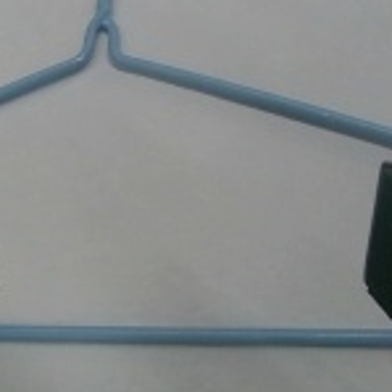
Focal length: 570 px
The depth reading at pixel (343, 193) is 0.183 m.
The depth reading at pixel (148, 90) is 0.204 m.
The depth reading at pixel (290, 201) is 0.184 m.
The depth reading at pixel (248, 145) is 0.192 m.
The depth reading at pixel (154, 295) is 0.175 m.
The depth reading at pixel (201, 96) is 0.201 m.
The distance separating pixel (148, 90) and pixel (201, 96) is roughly 0.019 m.
